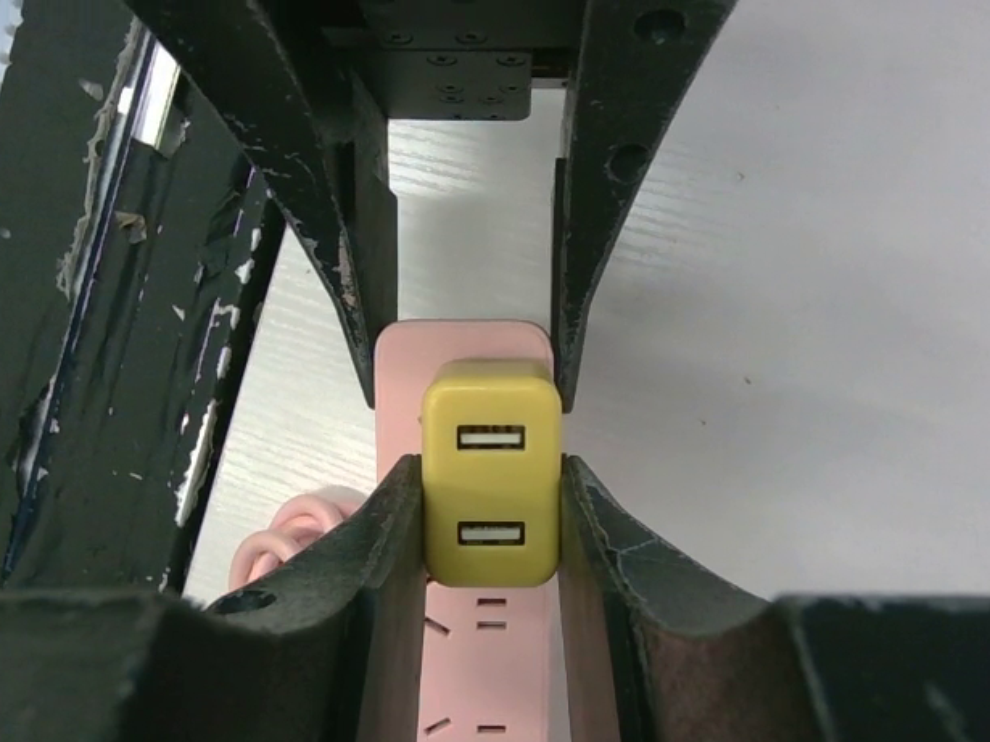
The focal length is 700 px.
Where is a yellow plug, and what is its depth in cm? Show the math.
Pixel: (491, 401)
Opposite edges: (422, 474), (559, 474)
Apparent span = 559 - 422 = 137 px
True span: about 2.5 cm
Depth = focal length * true span / apparent span = 700 * 2.5 / 137 = 12.8 cm
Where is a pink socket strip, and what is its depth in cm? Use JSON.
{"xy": [486, 626], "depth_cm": 16.3}
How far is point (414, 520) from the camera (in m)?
0.113
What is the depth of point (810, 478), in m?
0.233
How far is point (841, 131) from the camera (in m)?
0.235
